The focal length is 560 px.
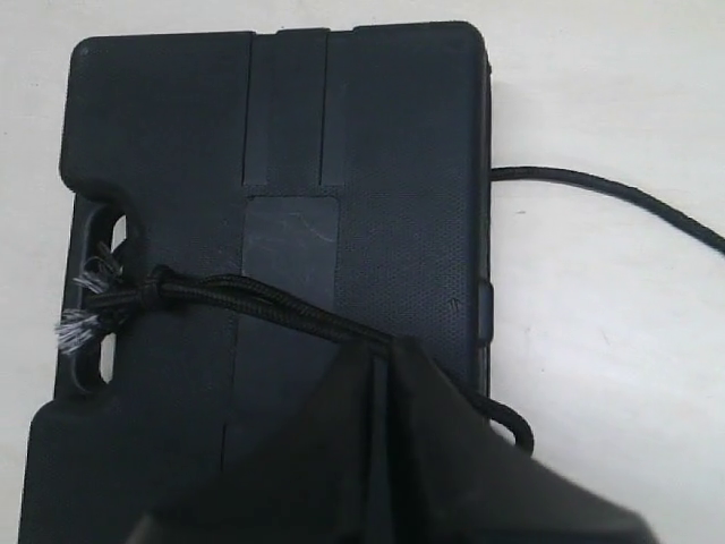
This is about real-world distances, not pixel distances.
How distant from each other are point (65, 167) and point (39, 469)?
14.3 cm

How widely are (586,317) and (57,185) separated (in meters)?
0.32

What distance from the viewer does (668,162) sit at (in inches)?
11.35

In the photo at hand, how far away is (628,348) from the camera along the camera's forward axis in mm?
277

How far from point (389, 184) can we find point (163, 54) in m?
0.13

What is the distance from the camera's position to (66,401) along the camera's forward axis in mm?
261

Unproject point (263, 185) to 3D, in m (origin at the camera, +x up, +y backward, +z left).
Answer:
(0.030, -0.259, 0.046)

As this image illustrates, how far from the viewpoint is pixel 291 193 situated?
0.26 m

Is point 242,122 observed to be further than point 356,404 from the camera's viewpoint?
Yes

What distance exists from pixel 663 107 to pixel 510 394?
169 mm

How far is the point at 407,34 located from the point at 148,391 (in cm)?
20.0

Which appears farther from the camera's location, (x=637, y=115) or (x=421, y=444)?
(x=637, y=115)

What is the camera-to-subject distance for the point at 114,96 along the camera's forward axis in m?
0.28

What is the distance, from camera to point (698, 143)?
0.944 ft

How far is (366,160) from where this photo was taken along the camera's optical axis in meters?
0.25

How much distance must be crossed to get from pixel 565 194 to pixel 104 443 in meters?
0.25

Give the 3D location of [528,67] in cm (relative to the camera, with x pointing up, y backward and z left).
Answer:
(10.1, -31.0, -9.2)

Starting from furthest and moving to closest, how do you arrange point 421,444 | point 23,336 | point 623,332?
point 23,336 > point 623,332 > point 421,444

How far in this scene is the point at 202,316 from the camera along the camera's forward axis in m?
0.25

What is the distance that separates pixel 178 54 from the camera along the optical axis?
27.8 cm

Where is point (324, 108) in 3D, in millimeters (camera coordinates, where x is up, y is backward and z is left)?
(66, -261, 17)

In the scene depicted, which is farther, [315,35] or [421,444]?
[315,35]

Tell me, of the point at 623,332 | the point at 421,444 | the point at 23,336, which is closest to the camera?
the point at 421,444
